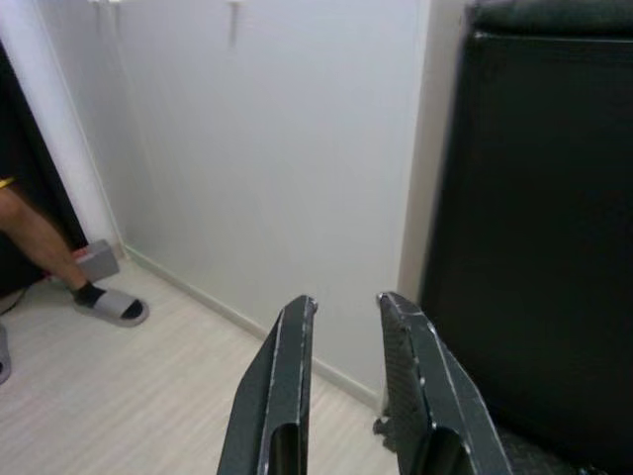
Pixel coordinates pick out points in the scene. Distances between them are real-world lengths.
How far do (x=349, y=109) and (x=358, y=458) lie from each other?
2.391 feet

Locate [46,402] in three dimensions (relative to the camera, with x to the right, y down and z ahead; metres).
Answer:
(-0.699, 0.428, 1.048)

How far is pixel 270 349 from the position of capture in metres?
0.085

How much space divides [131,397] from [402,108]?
3.214ft

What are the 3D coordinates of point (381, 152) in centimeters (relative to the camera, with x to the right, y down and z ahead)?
(10.0, -13.3, 64.5)

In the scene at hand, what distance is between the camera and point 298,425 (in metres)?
0.068

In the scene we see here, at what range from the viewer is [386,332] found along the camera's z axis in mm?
100

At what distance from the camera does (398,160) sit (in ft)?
2.076

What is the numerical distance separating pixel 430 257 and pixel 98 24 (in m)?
0.912

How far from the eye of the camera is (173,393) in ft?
3.486

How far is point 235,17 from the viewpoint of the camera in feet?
2.265

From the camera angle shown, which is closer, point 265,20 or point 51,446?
point 265,20

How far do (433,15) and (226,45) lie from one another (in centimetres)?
38.7

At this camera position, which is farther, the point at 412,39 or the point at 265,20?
the point at 265,20

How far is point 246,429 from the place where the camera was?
0.066m

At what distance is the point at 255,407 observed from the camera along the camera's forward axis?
0.070 metres

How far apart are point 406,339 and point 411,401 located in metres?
0.012

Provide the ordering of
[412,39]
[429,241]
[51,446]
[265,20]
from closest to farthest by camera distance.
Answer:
1. [412,39]
2. [265,20]
3. [429,241]
4. [51,446]

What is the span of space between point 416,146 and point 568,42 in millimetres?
228

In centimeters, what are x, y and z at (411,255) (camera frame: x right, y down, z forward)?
(17.5, 3.6, 75.6)

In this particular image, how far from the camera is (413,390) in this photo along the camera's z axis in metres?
0.075

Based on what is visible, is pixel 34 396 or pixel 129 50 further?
pixel 34 396

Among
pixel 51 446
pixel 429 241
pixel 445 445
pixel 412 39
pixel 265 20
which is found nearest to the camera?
pixel 445 445
